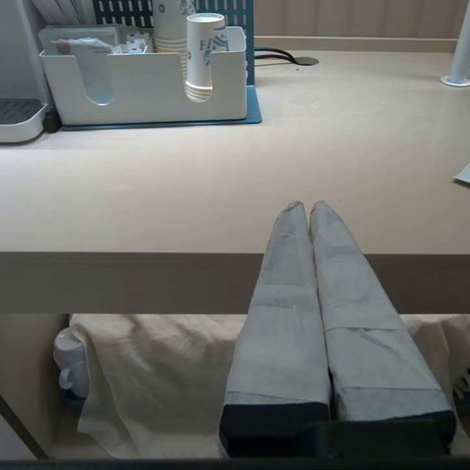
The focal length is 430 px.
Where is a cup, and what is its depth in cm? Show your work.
Location: (205, 23)
Edges: (186, 51), (226, 50)
Size in pixels = √((226 - 186)² + (51 - 50)²) = 40 px
Real size ≈ 5.5 cm
Distance from the camera = focal length · real size / size in pixels = 430 · 5.5 / 40 = 59.1 cm
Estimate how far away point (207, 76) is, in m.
0.606
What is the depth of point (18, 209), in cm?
47.4
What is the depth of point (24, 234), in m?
0.442
